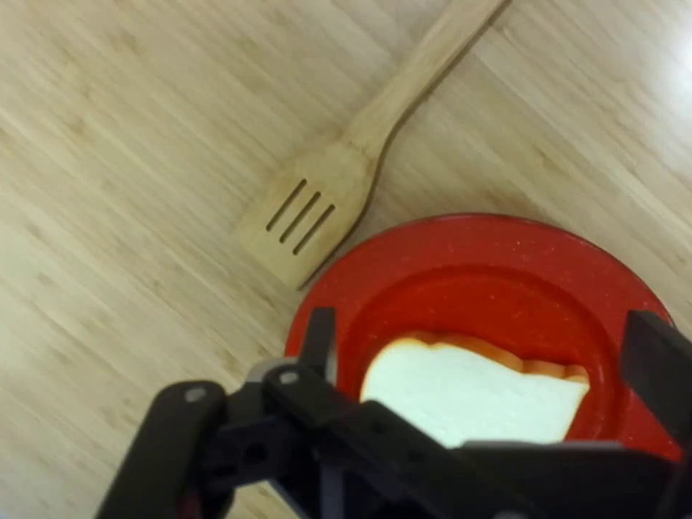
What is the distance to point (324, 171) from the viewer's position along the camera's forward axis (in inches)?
13.22

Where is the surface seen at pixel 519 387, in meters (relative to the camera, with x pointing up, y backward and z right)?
(-0.080, -0.322, 0.108)

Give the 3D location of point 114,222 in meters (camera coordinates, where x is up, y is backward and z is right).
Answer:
(0.027, -0.394, -0.166)

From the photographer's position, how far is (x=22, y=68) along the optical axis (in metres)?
0.37

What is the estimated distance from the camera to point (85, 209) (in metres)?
0.40

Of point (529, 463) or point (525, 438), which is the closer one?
point (529, 463)

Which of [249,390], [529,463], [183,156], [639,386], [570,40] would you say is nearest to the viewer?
[529,463]

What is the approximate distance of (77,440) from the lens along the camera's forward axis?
48.6 centimetres

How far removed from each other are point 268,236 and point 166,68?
12.3cm

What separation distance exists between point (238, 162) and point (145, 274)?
0.12m

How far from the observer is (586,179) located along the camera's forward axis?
29.8 cm

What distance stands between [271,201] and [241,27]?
0.11 m

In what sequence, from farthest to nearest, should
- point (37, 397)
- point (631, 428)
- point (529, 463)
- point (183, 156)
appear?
point (37, 397) → point (183, 156) → point (631, 428) → point (529, 463)

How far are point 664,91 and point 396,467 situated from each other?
0.916ft

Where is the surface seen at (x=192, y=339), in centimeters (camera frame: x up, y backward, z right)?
(-6.1, -41.3, -11.7)

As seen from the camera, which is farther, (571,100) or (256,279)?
(256,279)

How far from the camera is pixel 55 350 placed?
0.45 metres

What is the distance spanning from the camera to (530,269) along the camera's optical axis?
309 mm

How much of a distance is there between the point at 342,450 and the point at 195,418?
0.03m

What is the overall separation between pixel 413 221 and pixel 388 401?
121 millimetres

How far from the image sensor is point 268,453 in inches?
4.56

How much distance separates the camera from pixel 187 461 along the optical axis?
90 mm
